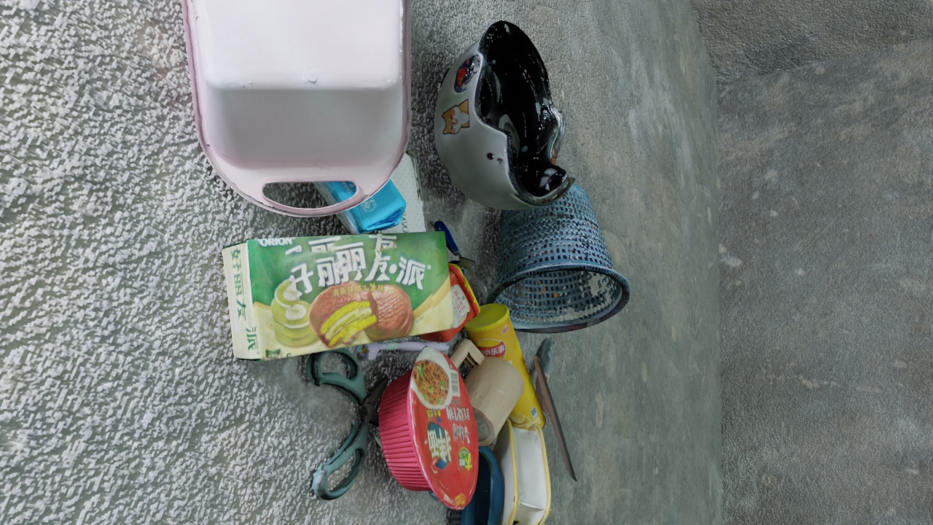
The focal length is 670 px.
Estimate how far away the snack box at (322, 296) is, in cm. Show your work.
Opposite edges: (228, 303), (449, 278)
Physical size across the view: about 23.3 cm
Size in the image = sqrt((449 - 228)^2 + (303 - 278)^2) = 222 px
Depth = focal length * physical size / size in the image = 670 * 23.3 / 222 = 70.3 cm
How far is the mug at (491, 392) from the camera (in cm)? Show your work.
Opposite edges: (463, 339), (496, 439)
Physical size across the view: about 15.0 cm
Size in the image = sqrt((496 - 463)^2 + (439 - 339)^2) = 105 px
Depth = focal length * physical size / size in the image = 670 * 15.0 / 105 = 95.7 cm
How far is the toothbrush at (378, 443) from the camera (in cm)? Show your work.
Opposite edges: (373, 428), (432, 497)
Physical size across the view: about 11.4 cm
Size in the image = sqrt((432 - 373)^2 + (497 - 428)^2) = 91 px
Depth = focal length * physical size / size in the image = 670 * 11.4 / 91 = 83.9 cm
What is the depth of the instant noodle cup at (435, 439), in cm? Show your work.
Opposite edges: (443, 353), (443, 504)
Physical size across the view: about 18.4 cm
Size in the image = 504 - 353 = 151 px
Depth = focal length * physical size / size in the image = 670 * 18.4 / 151 = 81.6 cm
